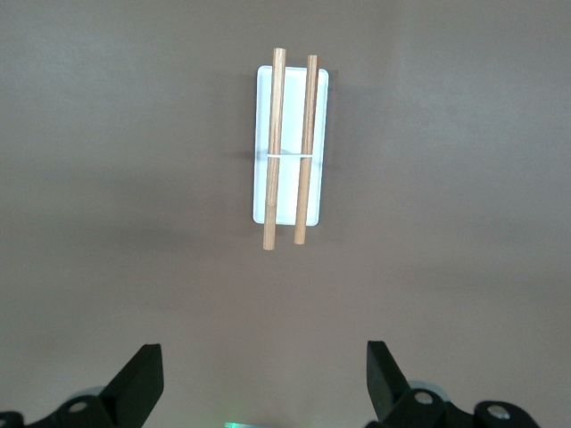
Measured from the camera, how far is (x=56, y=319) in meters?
0.61

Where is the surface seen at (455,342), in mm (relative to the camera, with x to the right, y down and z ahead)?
(302, 226, 621)

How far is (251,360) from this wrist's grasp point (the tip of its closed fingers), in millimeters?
507

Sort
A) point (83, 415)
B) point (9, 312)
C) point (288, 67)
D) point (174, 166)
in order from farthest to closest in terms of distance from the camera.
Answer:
point (9, 312) → point (174, 166) → point (288, 67) → point (83, 415)

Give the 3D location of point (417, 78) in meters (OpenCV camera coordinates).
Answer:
(0.194, -0.211, 0.518)

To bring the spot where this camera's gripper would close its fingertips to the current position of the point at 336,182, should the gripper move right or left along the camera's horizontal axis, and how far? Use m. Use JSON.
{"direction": "right", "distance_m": 0.088}

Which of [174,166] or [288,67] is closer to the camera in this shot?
[288,67]

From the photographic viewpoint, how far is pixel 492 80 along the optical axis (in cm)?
51.8

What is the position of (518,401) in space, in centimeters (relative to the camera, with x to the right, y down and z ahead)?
(43.7, 34.8, 65.0)

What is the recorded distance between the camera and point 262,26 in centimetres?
50.0

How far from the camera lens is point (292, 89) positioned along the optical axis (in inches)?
20.38

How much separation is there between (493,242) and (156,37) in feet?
2.05

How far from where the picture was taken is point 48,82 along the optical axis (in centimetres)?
51.6

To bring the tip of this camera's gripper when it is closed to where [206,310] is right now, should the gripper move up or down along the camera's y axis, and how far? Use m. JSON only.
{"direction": "down", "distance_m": 0.100}

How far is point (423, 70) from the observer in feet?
1.69

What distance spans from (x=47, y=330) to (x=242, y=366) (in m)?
0.35

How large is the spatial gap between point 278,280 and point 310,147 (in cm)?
25.2

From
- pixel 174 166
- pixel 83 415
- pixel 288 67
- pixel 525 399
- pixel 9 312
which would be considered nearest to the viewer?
pixel 83 415

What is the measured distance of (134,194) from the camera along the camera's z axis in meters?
0.56

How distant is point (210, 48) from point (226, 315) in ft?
1.42

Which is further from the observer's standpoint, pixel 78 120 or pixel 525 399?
pixel 525 399

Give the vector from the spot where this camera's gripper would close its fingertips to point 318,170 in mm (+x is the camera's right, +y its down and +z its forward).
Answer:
(57, -136, 380)

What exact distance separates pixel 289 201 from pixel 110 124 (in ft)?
0.99

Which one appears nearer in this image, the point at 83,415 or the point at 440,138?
the point at 83,415

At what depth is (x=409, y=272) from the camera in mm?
589

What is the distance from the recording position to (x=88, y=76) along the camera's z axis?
514 mm

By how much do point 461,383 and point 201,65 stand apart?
715mm
